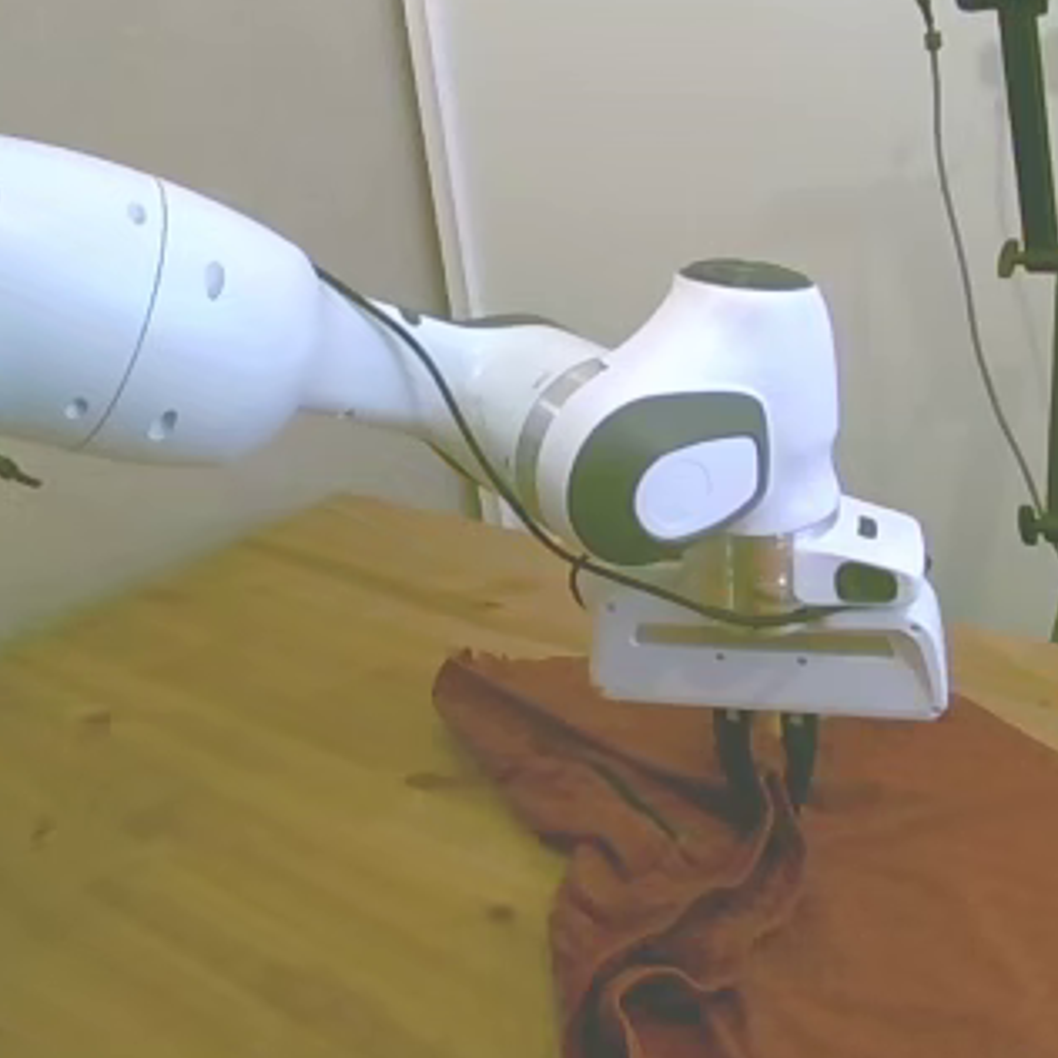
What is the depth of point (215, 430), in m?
0.499
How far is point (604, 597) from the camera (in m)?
0.743
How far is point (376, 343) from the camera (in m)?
0.651
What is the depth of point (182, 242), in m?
0.478
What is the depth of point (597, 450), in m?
0.604
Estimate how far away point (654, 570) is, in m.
0.744
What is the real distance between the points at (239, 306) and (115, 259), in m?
0.047
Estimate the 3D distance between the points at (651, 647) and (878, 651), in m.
0.123
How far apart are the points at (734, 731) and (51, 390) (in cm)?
45.3
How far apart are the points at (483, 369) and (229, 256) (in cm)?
22.2
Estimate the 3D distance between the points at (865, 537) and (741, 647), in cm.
9.4
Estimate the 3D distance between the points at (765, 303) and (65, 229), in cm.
32.6
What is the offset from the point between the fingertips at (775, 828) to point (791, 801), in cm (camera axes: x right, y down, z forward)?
0.6, -2.3, -2.3
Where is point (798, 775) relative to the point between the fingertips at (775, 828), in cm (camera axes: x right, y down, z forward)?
0.8, -4.1, -3.0
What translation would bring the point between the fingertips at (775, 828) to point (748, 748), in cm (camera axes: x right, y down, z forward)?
-2.0, -5.5, -2.7
